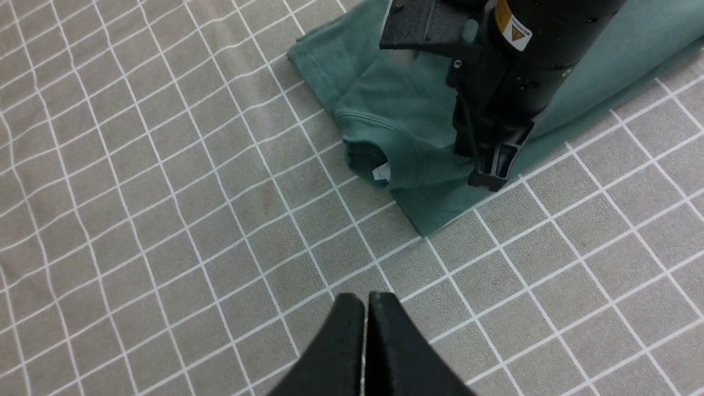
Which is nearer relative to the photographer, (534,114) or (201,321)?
(534,114)

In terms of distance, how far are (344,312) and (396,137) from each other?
299 millimetres

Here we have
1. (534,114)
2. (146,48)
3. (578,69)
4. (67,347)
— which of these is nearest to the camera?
(534,114)

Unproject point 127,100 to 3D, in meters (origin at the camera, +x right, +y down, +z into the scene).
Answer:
(-0.241, -0.110, 0.530)

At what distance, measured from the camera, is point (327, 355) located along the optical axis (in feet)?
0.282

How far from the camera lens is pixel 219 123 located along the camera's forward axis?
0.499 meters

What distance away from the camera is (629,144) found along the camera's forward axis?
1.363 ft

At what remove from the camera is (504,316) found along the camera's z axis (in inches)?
15.53

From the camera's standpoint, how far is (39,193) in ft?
1.687

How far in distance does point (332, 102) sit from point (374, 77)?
0.173ft

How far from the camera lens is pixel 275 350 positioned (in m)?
0.421

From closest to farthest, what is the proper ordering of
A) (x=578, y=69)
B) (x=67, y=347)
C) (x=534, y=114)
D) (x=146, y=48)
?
1. (x=534, y=114)
2. (x=578, y=69)
3. (x=67, y=347)
4. (x=146, y=48)

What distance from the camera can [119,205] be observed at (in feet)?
1.617

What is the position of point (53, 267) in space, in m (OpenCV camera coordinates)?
(-0.294, 0.061, 0.487)

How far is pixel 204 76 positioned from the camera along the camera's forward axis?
1.704ft

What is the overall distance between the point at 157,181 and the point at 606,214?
0.409 m

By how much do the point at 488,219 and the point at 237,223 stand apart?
0.739 ft

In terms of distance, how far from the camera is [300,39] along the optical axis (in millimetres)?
498

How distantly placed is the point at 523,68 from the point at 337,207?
8.40 inches

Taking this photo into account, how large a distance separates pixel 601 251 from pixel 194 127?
15.39 inches

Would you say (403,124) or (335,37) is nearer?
(403,124)

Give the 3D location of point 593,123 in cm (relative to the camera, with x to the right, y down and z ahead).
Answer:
(20.4, -6.9, 42.5)

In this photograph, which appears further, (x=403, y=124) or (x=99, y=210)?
(x=99, y=210)
